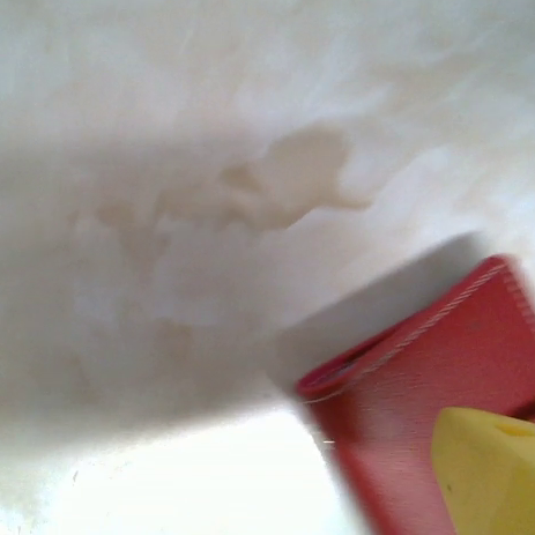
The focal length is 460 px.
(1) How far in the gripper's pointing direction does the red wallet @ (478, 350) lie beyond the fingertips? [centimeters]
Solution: About 3.6 centimeters.
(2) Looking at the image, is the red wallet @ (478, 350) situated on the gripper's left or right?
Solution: Right.
